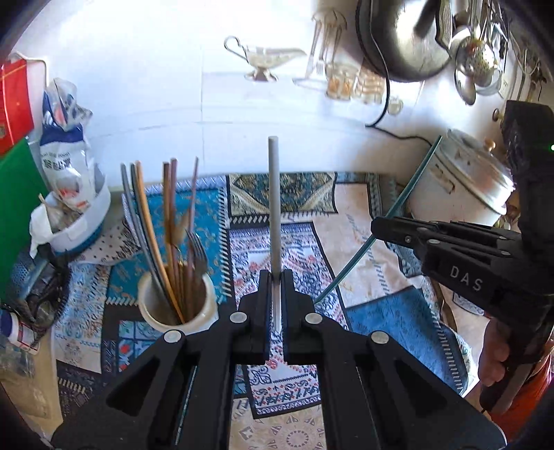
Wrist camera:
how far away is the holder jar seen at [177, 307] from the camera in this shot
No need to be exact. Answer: approximately 23 cm
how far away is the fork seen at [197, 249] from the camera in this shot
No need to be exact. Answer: approximately 22 cm
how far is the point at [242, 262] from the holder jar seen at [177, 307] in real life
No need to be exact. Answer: approximately 15 cm
